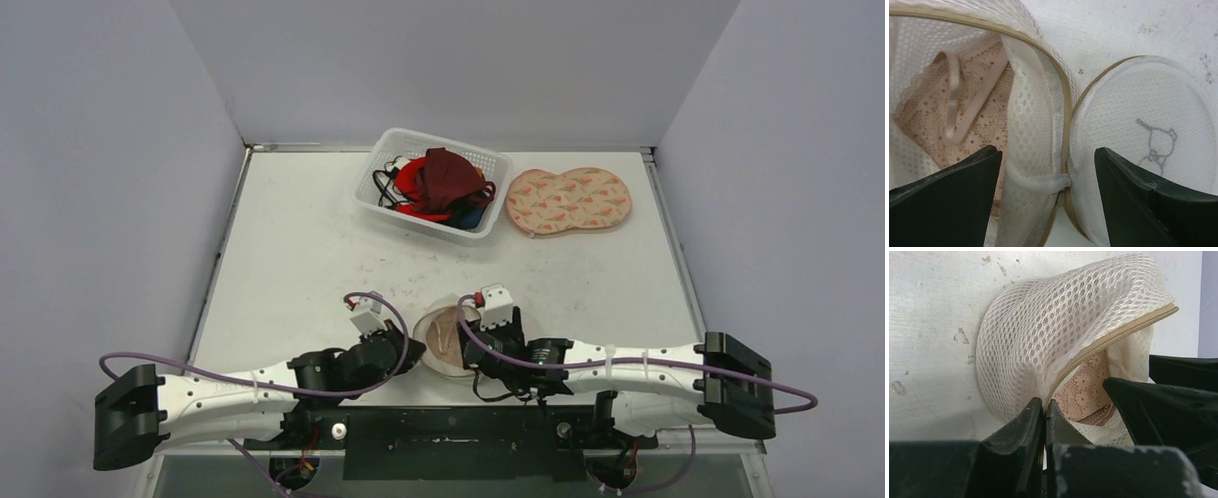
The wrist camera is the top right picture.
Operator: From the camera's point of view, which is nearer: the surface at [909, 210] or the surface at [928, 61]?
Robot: surface at [909, 210]
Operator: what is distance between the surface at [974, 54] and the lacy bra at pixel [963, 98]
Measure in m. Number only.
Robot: 0.037
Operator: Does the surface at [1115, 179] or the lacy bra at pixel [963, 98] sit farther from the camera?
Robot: lacy bra at pixel [963, 98]
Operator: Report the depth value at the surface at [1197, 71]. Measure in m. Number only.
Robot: 0.213
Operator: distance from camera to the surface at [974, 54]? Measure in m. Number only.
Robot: 0.173
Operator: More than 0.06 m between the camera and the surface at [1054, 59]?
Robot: Yes
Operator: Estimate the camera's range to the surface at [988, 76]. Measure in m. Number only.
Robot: 0.181
